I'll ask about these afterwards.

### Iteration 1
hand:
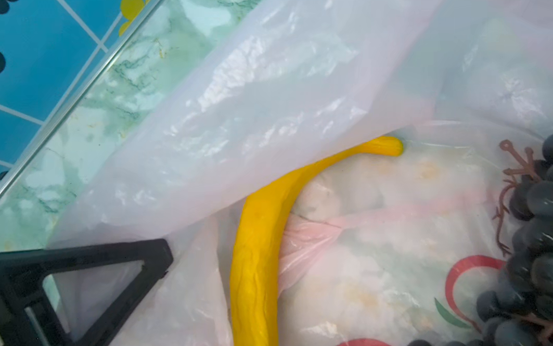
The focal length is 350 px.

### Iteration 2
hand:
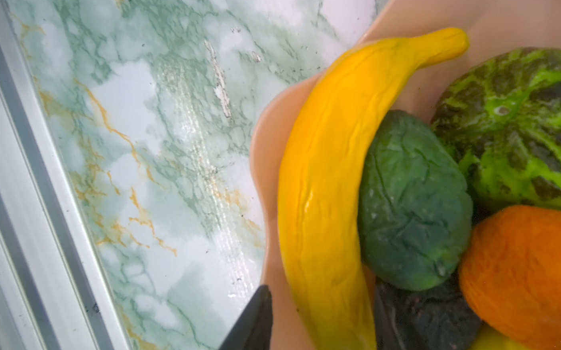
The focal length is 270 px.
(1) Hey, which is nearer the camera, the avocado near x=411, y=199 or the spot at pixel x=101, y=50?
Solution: avocado near x=411, y=199
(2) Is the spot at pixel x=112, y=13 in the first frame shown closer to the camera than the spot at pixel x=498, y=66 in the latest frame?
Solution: No.
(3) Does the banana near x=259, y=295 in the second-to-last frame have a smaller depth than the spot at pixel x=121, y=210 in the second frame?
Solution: No.
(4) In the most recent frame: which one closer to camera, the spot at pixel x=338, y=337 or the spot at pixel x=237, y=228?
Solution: spot at pixel x=338, y=337
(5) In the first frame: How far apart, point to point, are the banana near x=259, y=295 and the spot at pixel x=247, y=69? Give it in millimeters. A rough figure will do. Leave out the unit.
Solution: 131
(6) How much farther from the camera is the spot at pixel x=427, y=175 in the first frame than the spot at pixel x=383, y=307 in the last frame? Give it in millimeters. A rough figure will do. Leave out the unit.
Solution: 141
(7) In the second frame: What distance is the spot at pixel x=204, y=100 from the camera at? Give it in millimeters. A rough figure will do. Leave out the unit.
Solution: 167
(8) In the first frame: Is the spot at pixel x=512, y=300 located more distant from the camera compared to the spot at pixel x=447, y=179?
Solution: No.
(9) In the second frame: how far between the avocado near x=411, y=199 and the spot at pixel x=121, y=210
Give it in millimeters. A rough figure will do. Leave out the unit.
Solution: 167
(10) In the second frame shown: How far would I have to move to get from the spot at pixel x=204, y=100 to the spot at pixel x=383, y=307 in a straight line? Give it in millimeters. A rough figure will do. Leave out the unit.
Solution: 140
